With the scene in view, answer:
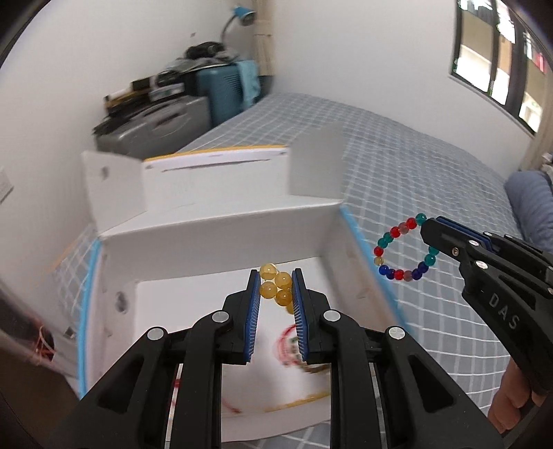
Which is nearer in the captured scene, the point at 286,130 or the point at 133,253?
the point at 133,253

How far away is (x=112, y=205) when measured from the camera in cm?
25.3

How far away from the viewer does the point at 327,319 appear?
7.2 centimetres

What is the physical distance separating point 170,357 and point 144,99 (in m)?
0.889

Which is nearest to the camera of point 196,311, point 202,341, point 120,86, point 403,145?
point 202,341

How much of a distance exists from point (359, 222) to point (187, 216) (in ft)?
1.154

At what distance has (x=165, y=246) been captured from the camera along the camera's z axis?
9.98 inches

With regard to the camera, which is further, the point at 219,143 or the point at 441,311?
the point at 219,143

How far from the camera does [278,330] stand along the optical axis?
0.271m

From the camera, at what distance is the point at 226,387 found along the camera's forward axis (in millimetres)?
211

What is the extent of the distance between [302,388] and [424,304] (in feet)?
0.842

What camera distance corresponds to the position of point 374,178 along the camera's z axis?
1.949 feet

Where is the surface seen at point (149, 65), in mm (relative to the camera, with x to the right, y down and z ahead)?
(-543, -700, 594)

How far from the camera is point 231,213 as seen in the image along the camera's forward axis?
0.815ft

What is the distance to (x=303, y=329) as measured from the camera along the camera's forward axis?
0.072 metres

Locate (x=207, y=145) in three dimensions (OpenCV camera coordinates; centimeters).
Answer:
(-23.5, -28.2, 67.3)

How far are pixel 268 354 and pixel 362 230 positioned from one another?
307 millimetres

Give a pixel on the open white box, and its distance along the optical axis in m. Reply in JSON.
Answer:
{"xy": [221, 238], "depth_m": 0.270}
